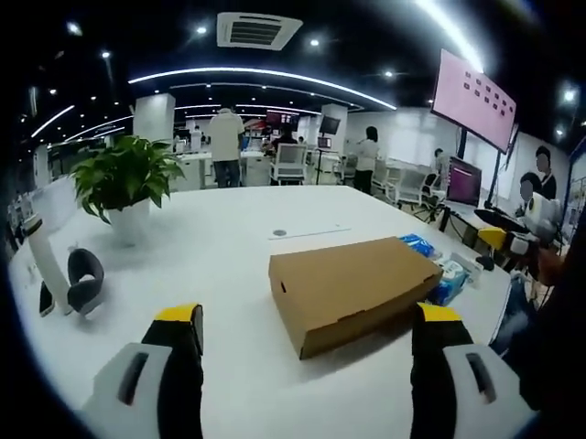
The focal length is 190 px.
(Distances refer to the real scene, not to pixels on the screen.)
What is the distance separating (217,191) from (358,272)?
880 millimetres

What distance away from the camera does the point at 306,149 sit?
269.3 centimetres

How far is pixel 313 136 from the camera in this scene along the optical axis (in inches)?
244.33

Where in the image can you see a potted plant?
(124, 183)

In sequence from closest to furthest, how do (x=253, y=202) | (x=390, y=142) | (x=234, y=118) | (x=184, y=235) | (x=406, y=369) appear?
(x=406, y=369), (x=184, y=235), (x=253, y=202), (x=234, y=118), (x=390, y=142)

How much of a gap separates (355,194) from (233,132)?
201.6 cm

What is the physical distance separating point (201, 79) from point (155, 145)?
4846 millimetres

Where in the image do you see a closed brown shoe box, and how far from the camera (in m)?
(352, 288), 0.257 m

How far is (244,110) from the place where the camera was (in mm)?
5448

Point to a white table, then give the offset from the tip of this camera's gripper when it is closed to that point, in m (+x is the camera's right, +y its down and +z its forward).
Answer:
[229,265], offset (-0.169, 0.048, 0.290)

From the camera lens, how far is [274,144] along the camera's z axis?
2.736 metres

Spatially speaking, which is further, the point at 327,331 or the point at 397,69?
the point at 397,69

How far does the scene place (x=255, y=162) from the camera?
117.69 inches

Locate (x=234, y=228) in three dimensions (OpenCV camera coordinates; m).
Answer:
(-0.219, 0.016, 0.586)

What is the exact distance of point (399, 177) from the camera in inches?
107.25

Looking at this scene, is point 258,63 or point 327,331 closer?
point 327,331

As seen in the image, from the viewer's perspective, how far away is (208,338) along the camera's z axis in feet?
0.769

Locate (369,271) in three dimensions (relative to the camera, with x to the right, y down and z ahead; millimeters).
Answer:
(106, 78, 295)

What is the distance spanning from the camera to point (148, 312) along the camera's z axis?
0.786 ft

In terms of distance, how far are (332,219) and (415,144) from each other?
5097 millimetres
